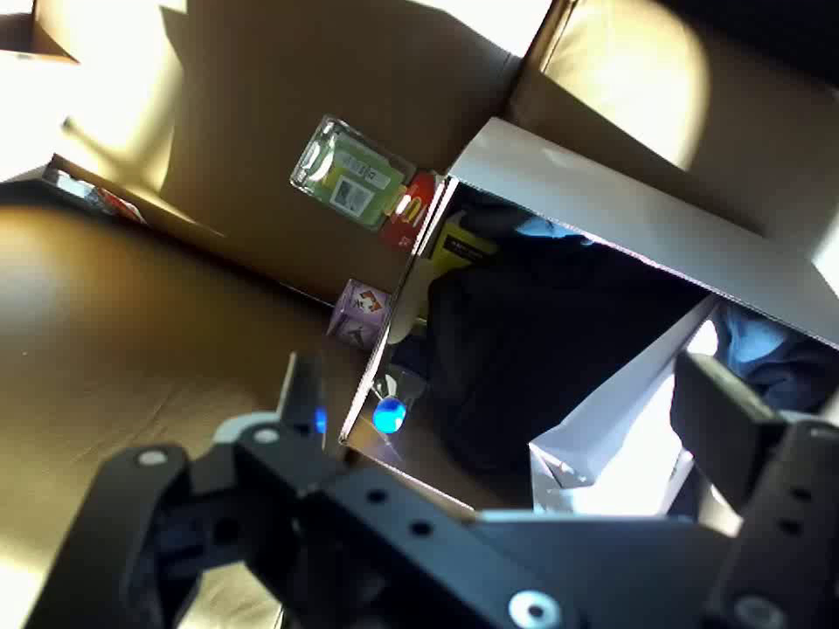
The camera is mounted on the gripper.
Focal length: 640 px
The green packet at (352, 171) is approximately 88 mm in width.
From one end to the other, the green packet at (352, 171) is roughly 125 mm.
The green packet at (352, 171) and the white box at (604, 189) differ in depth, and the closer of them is the white box.
